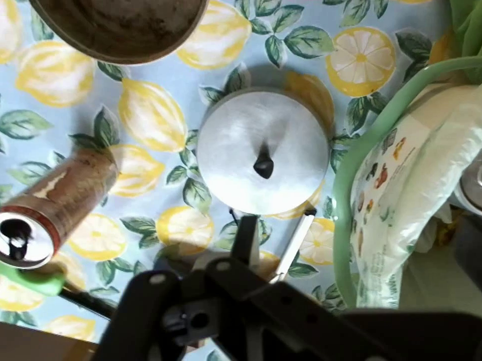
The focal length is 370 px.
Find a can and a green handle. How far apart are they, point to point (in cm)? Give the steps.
Can: pixel (25, 231), depth ≈ 30.0 cm
Green handle: pixel (438, 69), depth ≈ 31.0 cm
Difference across the image ≈ 36.6 cm
Depth difference = 31.0 - 30.0 = 1.0 cm
Distance = sqrt(difference across the image^2 + depth difference^2) = sqrt(36.6^2 + 1.0^2) = 36.6 cm
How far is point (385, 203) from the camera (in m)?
0.273
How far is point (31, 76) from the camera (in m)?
0.391
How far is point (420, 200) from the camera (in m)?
0.249
